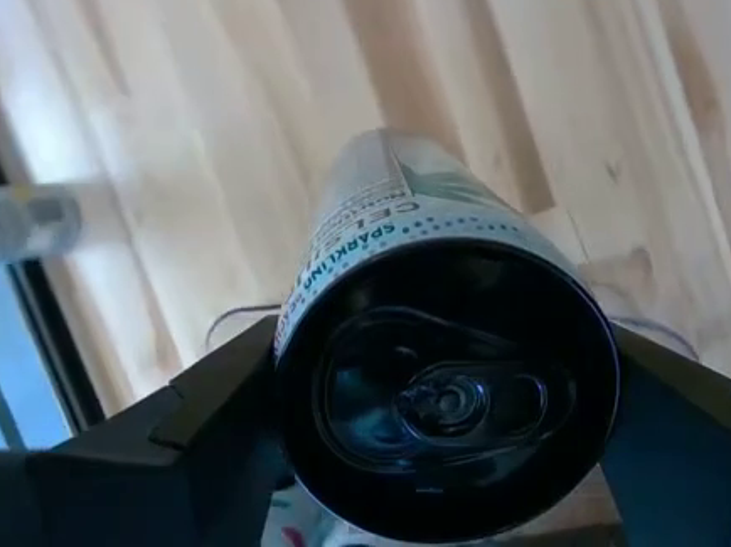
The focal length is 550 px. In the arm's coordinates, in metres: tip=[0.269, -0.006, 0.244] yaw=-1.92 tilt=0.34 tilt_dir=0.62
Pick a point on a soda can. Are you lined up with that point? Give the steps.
Soda can: at (440, 364)
Spot straight below the gripper: (443, 343)
Gap right in the picture: about 0.005 m
Gap up in the picture: about 0.006 m, after correcting for the viewing angle (in raw pixels, the point is below the landing spot)
Picture right, in the arm's axes = (cos(yaw), sin(yaw)) = (cos(-1.92), sin(-1.92)) = (-0.342, -0.940)
Picture up, in the arm's axes = (-sin(yaw), cos(yaw)) = (0.940, -0.342)
Move = gap right * picture right + gap up * picture up = 0.005 * (-0.342, -0.940) + 0.006 * (0.940, -0.342) = (0.004, -0.007) m
Target = tip + move = (0.269, -0.006) + (0.004, -0.007) = (0.273, -0.013) m
Length of the move = sqrt(0.004^2 + (-0.007)^2) = 0.008 m
Lined up (within 0.02 m)? 0.008 < 0.02, so yes
